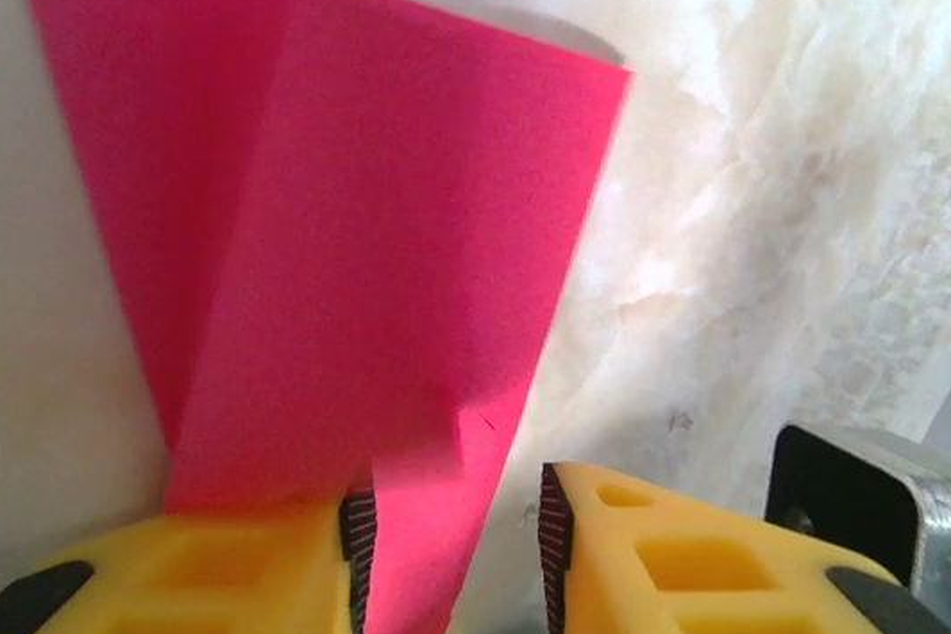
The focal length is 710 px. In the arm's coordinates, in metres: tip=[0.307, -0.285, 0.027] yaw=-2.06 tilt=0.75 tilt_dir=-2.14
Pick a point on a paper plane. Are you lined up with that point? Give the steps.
Paper plane: pixel (376, 266)
Where the gripper would land if lowered straight down: (417, 456)
Gap right in the picture ≈ -0.006 m
Gap up in the picture ≈ 0.034 m
Picture right, in the arm's axes = (cos(yaw), sin(yaw)) = (cos(-2.06), sin(-2.06)) = (-0.470, -0.883)
Picture up, in the arm's axes = (-sin(yaw), cos(yaw)) = (0.883, -0.470)
Move = gap right · picture right + gap up · picture up = -0.006 · (-0.470, -0.883) + 0.034 · (0.883, -0.470) = (0.033, -0.011) m
New position = tip + move = (0.307, -0.285) + (0.033, -0.011) = (0.340, -0.296) m
Length of the move = √(0.033² + (-0.011)²) = 0.035 m
Lined up (within 0.02 m)? 0.035 ≥ 0.02, so no
